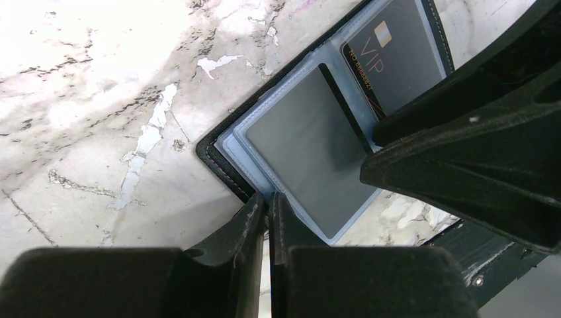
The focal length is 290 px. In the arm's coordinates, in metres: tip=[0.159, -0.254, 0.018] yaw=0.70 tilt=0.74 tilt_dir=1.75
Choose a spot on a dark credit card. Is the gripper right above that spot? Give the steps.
Dark credit card: at (390, 54)
Where the gripper would land: (263, 193)
Error right in the picture ≈ 0.072 m
Error up in the picture ≈ 0.074 m
Picture right, in the arm's axes = (cos(yaw), sin(yaw)) = (cos(0.70), sin(0.70)) = (0.765, 0.644)
Picture up, in the arm's axes = (-sin(yaw), cos(yaw)) = (-0.644, 0.765)
Move = error right × picture right + error up × picture up = 0.072 × (0.765, 0.644) + 0.074 × (-0.644, 0.765) = (0.007, 0.103) m
Target = tip + move = (0.159, -0.254) + (0.007, 0.103) = (0.166, -0.151) m
Distance to move = √(0.007² + 0.103²) = 0.103 m
Lined up (within 0.02 m)? 0.103 ≥ 0.02, so no
